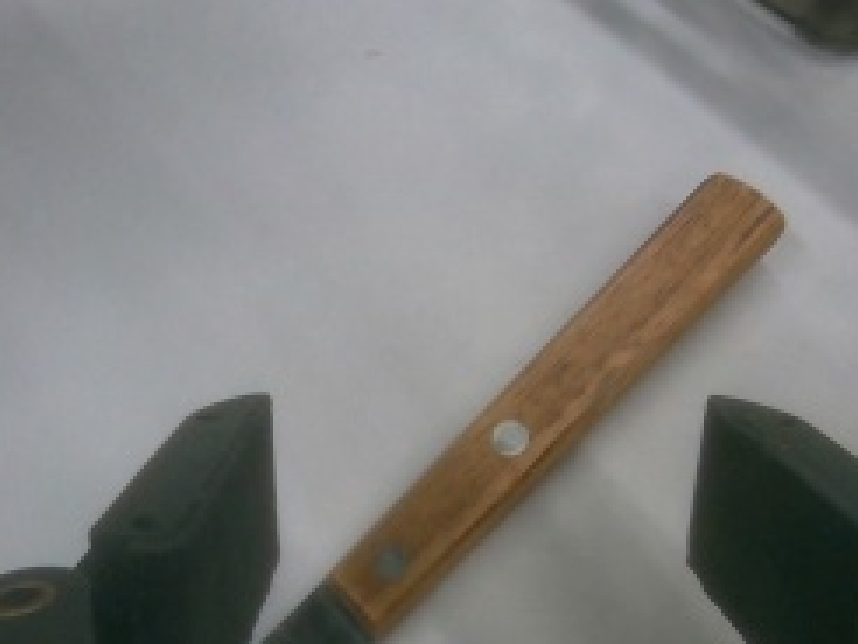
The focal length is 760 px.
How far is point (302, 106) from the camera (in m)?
0.164
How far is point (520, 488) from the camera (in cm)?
12.2
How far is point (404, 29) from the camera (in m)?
0.168
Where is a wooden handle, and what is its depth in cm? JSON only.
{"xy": [719, 232], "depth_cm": 12.8}
